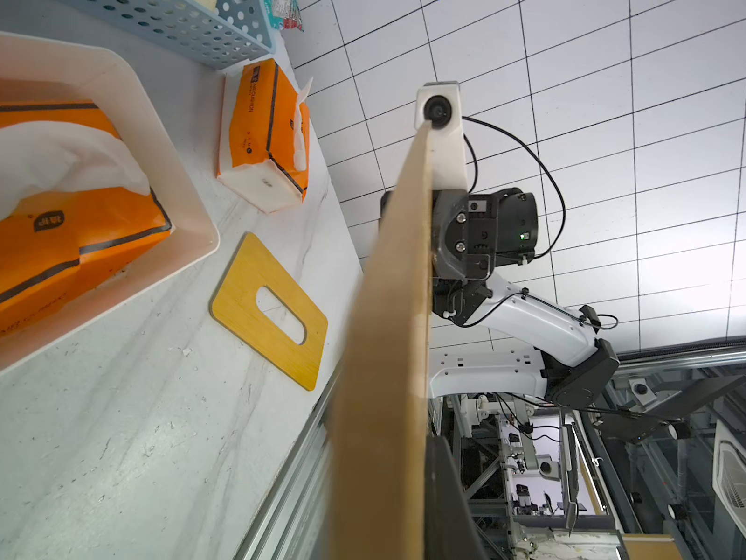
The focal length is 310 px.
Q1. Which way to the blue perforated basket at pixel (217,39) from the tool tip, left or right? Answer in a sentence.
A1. The answer is left.

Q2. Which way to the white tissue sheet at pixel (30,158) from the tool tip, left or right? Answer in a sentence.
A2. The answer is left.

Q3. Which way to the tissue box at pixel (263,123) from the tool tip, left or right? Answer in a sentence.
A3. The answer is left.

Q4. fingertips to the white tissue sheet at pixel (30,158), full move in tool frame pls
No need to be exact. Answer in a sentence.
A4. Move 0.17 m left, 0.07 m up and 0.10 m forward.

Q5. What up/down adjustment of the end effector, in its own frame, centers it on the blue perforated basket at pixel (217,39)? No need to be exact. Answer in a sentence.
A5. Move the gripper 0.15 m up.

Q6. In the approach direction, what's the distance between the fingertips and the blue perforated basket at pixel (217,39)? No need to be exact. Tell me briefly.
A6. Something like 0.36 m.

